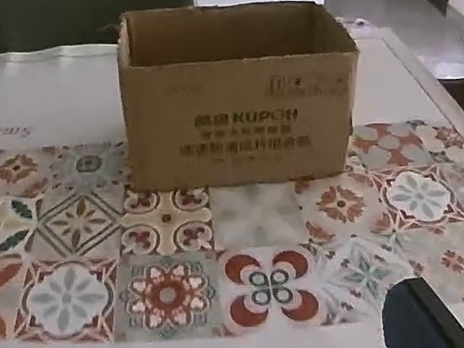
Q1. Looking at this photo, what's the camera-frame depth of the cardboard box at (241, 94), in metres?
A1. Around 0.491 metres.

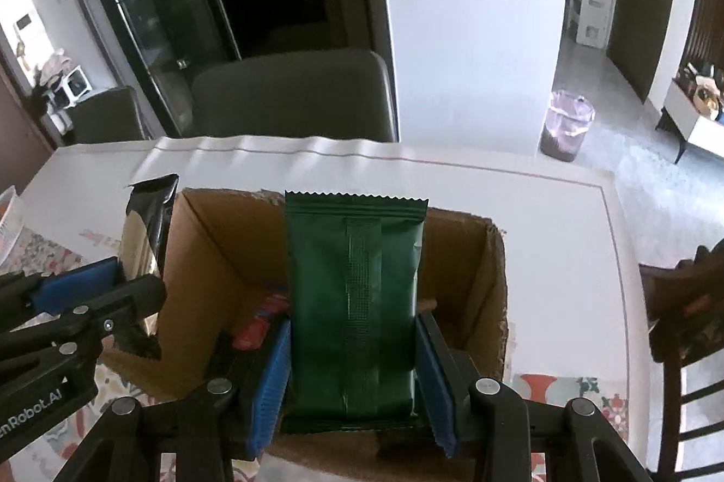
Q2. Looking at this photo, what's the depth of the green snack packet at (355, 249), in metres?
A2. Around 0.115 metres.

